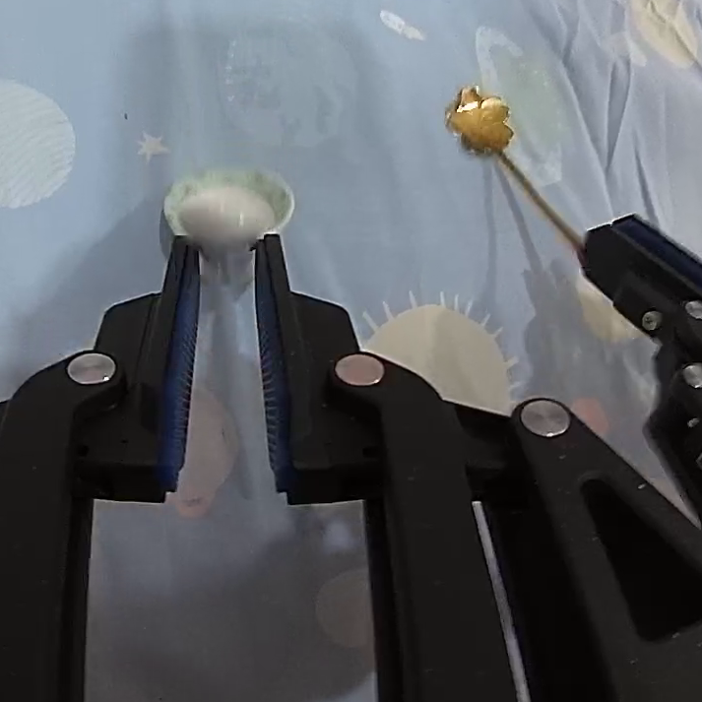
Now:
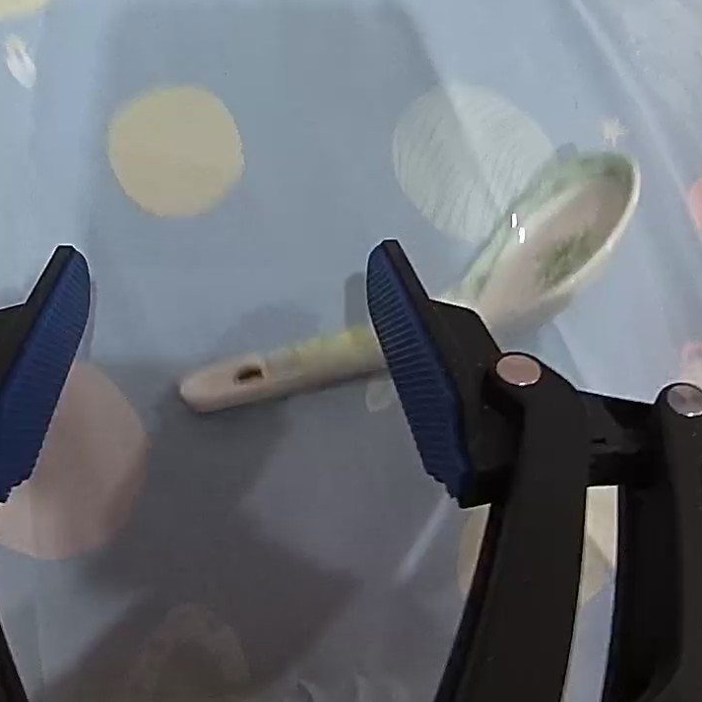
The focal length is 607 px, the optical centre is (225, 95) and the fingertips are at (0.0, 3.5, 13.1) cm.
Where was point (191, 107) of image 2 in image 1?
out of view
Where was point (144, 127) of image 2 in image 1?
out of view
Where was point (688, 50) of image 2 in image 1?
[308, 85]
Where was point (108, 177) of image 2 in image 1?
out of view
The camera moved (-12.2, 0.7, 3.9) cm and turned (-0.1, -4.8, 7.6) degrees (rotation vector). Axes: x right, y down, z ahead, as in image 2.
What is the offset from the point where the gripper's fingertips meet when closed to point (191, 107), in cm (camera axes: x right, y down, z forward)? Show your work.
In image 1: out of view, so can't triangulate
Estimated depth ≈ 15.9 cm
Right of the camera = (x - centre x) × depth / focal length = (191 - 225) × 15.9 / 607 = -0.9 cm
Down from the camera = (y - centre y) × depth / focal length = (107 - 95) × 15.9 / 607 = 0.3 cm
Offset = (right, down, depth) - fingertips = (-0.9, 0.3, 15.9) - (0.0, 3.5, 13.1) = (-0.9, -3.2, 2.8) cm
If I closed now, would that point be between the fingertips? no
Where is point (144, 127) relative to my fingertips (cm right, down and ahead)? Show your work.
In image 1: out of view, so can't triangulate
Estimated depth ≈ 15.5 cm
Right of the camera = (x - centre x) × depth / focal length = (144 - 225) × 15.5 / 607 = -2.1 cm
Down from the camera = (y - centre y) × depth / focal length = (127 - 95) × 15.5 / 607 = 0.8 cm
Offset = (right, down, depth) - fingertips = (-2.1, 0.8, 15.5) - (0.0, 3.5, 13.1) = (-2.1, -2.7, 2.4) cm
If I closed now, would that point be between the fingertips? no
